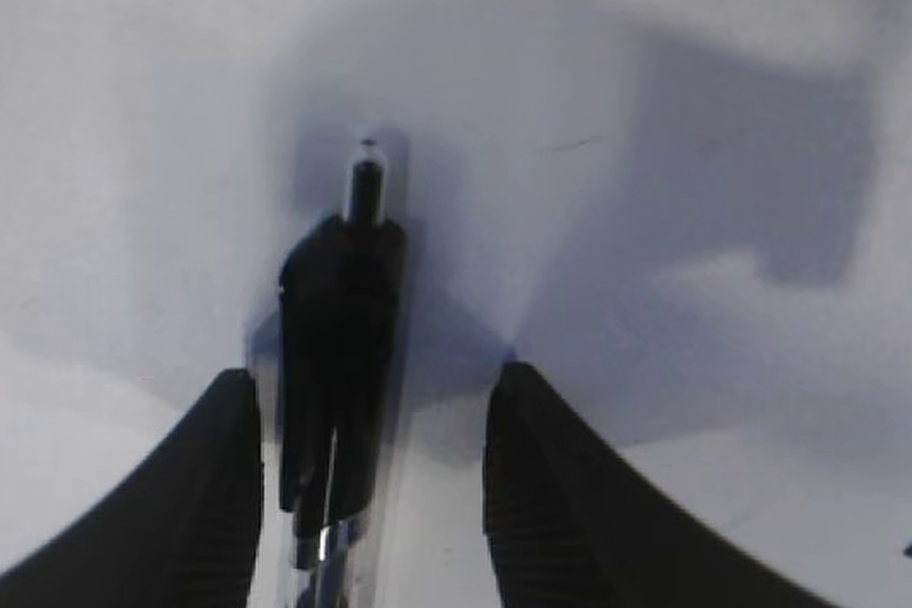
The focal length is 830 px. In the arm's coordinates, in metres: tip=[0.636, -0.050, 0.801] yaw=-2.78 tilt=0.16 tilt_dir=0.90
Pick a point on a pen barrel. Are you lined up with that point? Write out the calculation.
Pen barrel: at (336, 402)
Going straight down, the gripper lands at: (366, 392)
Offset right in the picture ≈ -0.003 m
Offset up in the picture ≈ 0.007 m
Picture right, in the arm's axes = (cos(yaw), sin(yaw)) = (cos(-2.78), sin(-2.78)) = (-0.935, -0.354)
Picture up, in the arm's axes = (-sin(yaw), cos(yaw)) = (0.354, -0.935)
Move = offset right · picture right + offset up · picture up = -0.003 · (-0.935, -0.354) + 0.007 · (0.354, -0.935) = (0.005, -0.005) m
Target = tip + move = (0.636, -0.050) + (0.005, -0.005) = (0.641, -0.055) m
Length of the move = √(0.005² + (-0.005)²) = 0.007 m
Lined up (within 0.02 m)? 0.007 < 0.02, so yes
